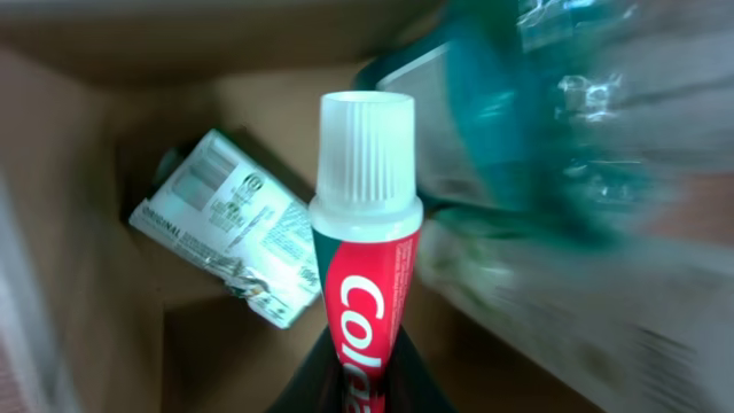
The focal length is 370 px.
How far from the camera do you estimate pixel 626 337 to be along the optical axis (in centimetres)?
9.7

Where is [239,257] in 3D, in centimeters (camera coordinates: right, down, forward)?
(-5.8, 2.2, 16.7)

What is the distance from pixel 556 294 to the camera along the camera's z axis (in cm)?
11.4

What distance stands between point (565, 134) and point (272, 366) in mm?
189

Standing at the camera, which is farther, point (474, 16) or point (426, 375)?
point (474, 16)

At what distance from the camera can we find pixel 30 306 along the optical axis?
9.2cm

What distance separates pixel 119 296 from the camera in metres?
0.147

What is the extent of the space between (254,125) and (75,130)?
0.075 meters

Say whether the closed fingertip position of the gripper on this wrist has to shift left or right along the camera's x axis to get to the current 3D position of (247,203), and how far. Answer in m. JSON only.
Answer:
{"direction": "left", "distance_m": 0.053}

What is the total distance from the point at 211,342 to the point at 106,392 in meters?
0.077

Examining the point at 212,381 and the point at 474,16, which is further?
the point at 212,381

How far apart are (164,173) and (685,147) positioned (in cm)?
18.2

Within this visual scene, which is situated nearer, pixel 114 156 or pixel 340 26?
pixel 340 26

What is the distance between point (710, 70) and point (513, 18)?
0.044 m

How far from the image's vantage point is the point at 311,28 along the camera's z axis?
131 mm

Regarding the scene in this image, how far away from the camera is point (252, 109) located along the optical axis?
190 mm

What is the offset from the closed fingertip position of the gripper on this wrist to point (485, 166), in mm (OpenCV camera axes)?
(39, -47, 26)

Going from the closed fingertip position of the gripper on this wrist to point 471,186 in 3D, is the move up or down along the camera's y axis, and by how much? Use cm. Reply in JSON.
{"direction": "up", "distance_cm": 4.1}

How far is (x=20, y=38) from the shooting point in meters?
0.099

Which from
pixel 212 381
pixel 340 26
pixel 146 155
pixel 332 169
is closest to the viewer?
pixel 332 169

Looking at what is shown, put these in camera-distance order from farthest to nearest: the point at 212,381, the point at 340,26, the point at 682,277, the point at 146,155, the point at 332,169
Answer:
1. the point at 212,381
2. the point at 146,155
3. the point at 340,26
4. the point at 682,277
5. the point at 332,169

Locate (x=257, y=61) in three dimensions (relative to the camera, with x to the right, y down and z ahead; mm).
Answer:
(-49, -64, 164)

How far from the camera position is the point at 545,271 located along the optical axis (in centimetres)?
11.7

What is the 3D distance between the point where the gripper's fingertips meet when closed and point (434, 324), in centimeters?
15.1

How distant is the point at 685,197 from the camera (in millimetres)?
86

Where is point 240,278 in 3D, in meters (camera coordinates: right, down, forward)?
(-0.058, 0.032, 0.169)
